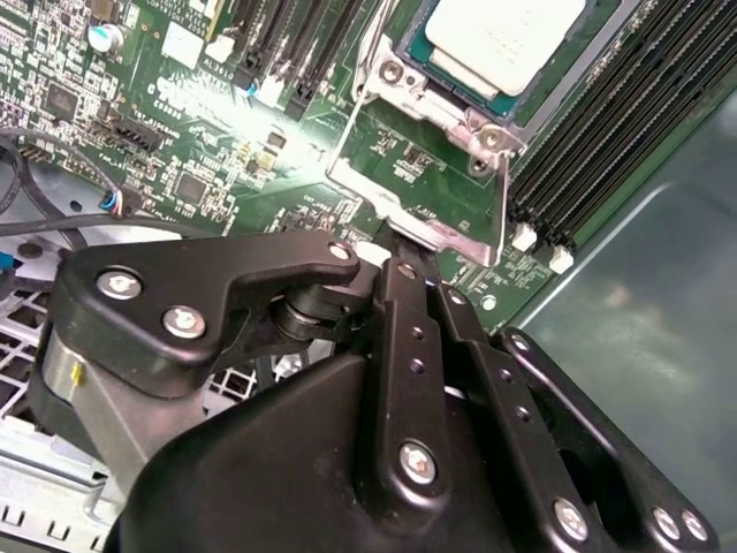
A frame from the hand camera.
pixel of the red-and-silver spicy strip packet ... Red-and-silver spicy strip packet not found.
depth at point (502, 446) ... 7.6 cm.
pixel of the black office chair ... No black office chair in view.
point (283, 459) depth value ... 6.2 cm.
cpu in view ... YES.
